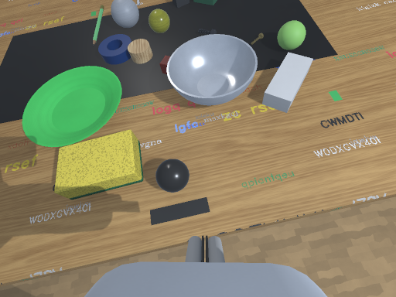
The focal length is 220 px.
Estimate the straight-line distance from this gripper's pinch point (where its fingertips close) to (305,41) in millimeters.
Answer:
412

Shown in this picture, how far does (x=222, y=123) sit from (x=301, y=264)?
26.74 inches

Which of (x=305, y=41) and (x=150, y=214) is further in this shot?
(x=305, y=41)

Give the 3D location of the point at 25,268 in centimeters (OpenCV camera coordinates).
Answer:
(-21.3, 14.8, 26.5)

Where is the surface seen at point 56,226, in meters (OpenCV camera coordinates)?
(-0.187, 0.104, 0.285)

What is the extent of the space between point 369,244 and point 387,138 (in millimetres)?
666

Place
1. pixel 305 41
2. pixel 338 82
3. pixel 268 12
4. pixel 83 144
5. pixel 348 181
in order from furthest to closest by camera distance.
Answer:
pixel 268 12, pixel 305 41, pixel 338 82, pixel 83 144, pixel 348 181

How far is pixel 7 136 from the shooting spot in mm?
371

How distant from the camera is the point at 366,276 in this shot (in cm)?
70.3

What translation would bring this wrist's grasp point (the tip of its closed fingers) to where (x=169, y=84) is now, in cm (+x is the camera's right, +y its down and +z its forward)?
(-5.4, -17.6, 25.4)

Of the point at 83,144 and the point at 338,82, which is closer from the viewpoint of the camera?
the point at 83,144

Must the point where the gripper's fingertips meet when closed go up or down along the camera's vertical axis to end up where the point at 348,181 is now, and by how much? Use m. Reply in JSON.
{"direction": "up", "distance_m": 0.020}

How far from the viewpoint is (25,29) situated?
0.53 meters

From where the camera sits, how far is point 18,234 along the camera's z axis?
0.29m

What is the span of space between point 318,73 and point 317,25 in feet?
0.40

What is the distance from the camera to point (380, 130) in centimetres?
29.3

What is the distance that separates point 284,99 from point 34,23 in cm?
62.8

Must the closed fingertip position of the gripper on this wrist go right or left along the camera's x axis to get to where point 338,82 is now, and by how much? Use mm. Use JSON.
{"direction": "right", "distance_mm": 216}

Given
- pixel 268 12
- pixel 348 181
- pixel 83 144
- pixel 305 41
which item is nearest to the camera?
pixel 348 181

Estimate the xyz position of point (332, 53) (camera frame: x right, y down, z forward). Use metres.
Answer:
(0.229, -0.162, 0.368)

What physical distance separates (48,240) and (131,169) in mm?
142

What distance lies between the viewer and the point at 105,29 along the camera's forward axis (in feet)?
1.60

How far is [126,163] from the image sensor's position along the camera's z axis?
0.28 metres

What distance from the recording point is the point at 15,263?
270 mm

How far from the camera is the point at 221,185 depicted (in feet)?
0.93

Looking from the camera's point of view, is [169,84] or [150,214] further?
[169,84]

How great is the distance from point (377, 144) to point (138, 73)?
395 millimetres
